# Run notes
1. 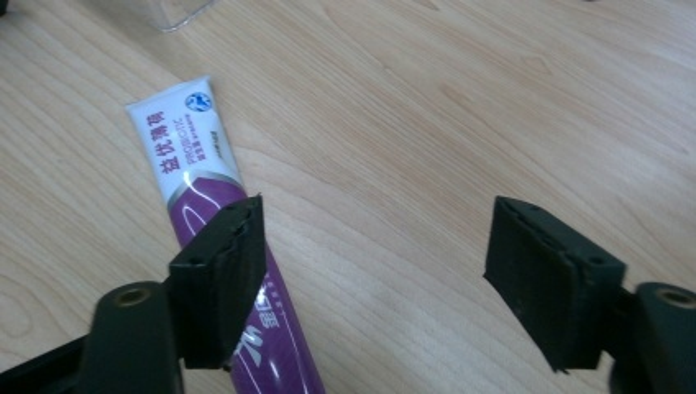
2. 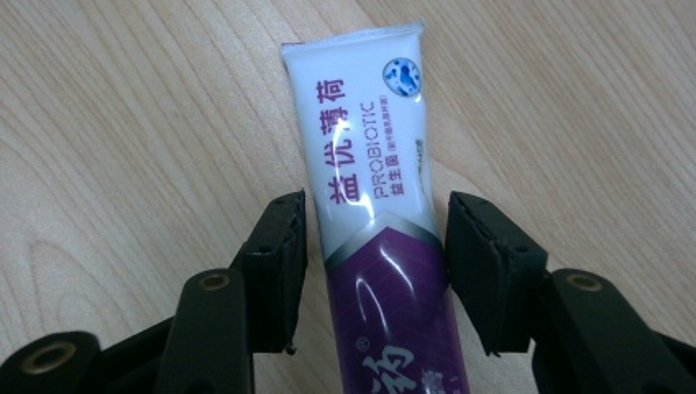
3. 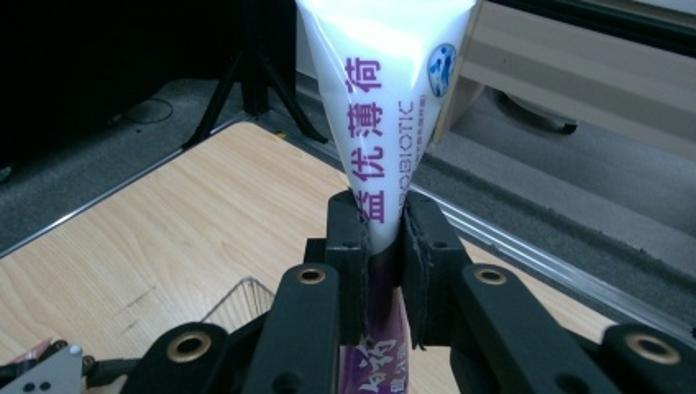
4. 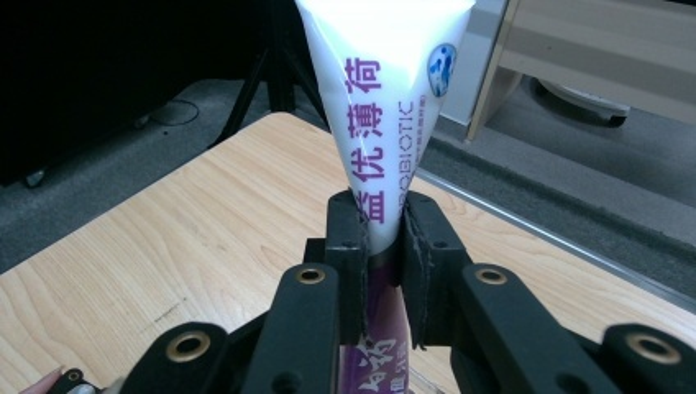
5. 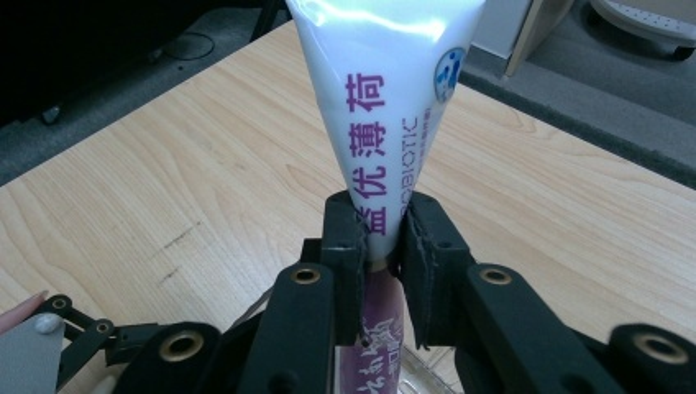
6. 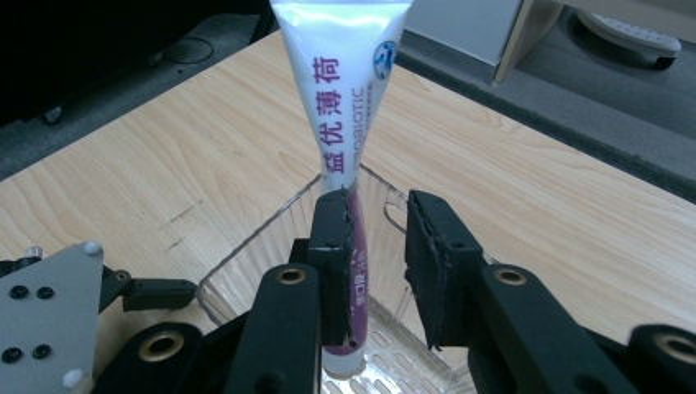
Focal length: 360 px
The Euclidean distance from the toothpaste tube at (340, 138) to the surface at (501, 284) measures 0.060 meters.
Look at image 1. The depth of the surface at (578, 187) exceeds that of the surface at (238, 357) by 0.058 meters.
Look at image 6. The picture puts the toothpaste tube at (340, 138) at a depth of 0.105 meters.
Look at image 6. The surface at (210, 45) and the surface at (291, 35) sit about 1.633 meters from each other.
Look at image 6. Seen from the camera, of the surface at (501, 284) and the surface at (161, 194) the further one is the surface at (161, 194).
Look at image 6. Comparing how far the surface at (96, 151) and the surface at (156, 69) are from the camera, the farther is the surface at (156, 69).
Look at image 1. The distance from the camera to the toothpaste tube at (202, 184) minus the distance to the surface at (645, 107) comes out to -0.067 meters.
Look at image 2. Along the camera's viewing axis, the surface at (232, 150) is 0.116 meters out.
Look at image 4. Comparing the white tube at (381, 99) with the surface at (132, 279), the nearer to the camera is the white tube at (381, 99).
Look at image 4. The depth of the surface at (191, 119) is 1.527 meters.
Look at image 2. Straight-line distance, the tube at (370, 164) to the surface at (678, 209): 0.104 meters.
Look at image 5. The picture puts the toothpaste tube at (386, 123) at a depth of 0.073 meters.
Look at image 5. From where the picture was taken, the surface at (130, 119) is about 0.327 meters away.
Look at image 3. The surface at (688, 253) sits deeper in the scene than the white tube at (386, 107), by 1.107 meters.
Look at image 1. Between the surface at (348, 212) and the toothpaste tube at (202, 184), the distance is 0.070 meters.
